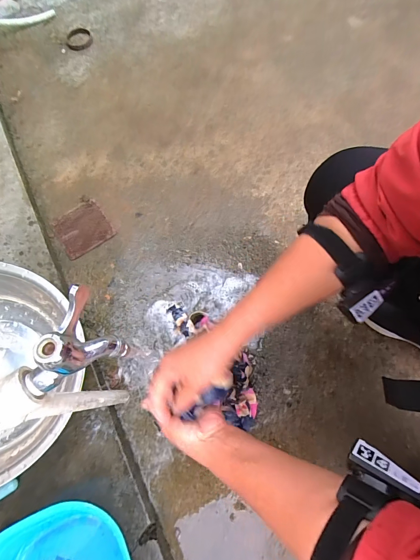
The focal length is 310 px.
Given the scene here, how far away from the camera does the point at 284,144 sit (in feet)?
2.680

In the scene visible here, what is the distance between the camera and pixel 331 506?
28.3 centimetres

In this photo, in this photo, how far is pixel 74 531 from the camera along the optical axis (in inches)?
19.95

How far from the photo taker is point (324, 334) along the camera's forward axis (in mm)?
657

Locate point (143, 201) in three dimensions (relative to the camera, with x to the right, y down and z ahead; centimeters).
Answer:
(-16.8, -20.0, 78.4)

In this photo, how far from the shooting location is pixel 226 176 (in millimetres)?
797

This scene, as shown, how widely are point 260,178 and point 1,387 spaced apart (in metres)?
0.710

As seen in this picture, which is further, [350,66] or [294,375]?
[350,66]

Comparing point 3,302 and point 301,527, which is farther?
point 3,302

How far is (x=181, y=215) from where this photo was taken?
76.5 centimetres

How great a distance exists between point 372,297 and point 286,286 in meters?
0.107

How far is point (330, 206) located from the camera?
344 mm

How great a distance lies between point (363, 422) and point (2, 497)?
2.192 feet

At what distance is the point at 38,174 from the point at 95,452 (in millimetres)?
675

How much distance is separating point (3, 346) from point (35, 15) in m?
1.035

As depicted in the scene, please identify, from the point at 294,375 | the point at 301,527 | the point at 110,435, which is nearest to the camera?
the point at 301,527

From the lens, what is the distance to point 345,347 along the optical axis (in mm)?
649

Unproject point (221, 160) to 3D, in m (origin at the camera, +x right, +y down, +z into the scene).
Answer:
(0.031, -0.314, 0.814)

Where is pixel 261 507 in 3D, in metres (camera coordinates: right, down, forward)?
(0.054, 0.236, 0.320)

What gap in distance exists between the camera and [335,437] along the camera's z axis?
60.2 centimetres

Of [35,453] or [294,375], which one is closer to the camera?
[35,453]

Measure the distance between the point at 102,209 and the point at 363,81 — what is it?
32.08 inches

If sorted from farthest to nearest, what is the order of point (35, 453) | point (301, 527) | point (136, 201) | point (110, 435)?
point (136, 201) > point (110, 435) > point (35, 453) > point (301, 527)
